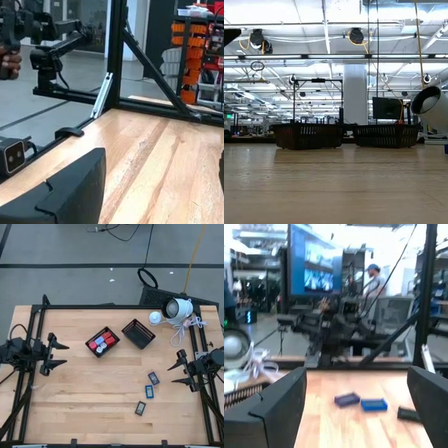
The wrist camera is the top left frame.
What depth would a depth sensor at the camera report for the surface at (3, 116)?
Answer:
Approx. 120 in
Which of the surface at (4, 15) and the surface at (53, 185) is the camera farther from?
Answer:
The surface at (4, 15)
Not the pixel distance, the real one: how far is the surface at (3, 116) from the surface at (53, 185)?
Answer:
Approx. 125 in
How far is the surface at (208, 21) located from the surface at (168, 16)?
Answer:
Approx. 55 in
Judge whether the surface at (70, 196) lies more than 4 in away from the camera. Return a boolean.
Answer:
False
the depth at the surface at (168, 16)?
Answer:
Approx. 143 in
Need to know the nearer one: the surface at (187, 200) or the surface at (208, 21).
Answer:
The surface at (187, 200)
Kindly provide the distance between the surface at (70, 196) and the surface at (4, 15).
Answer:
Approx. 22 in
